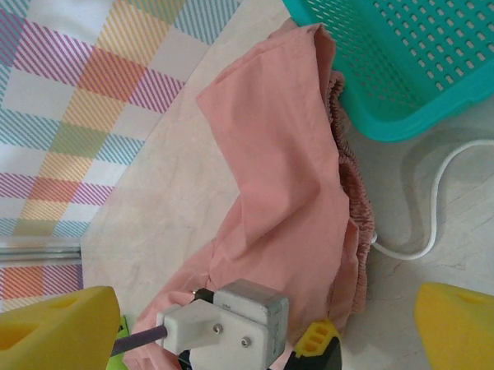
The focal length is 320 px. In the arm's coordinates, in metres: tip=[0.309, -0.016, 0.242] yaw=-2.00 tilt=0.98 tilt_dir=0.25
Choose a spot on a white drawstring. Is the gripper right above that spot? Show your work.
White drawstring: at (434, 201)
Going straight down, the gripper lands at: (465, 272)
Error right in the image: about -0.014 m
Error up in the image: about 0.060 m
Image right, in the arm's axes = (cos(yaw), sin(yaw)) = (cos(-2.00), sin(-2.00)) = (-0.416, -0.909)
Image up, in the arm's axes = (-sin(yaw), cos(yaw)) = (0.909, -0.416)
Move = error right * image right + error up * image up = -0.014 * (-0.416, -0.909) + 0.060 * (0.909, -0.416) = (0.060, -0.012) m
Goal = tip + move = (0.309, -0.016) + (0.060, -0.012) = (0.369, -0.028) m
Distance to move = sqrt(0.060^2 + (-0.012)^2) = 0.061 m
Lined up (within 0.02 m)? 0.061 >= 0.02, so no
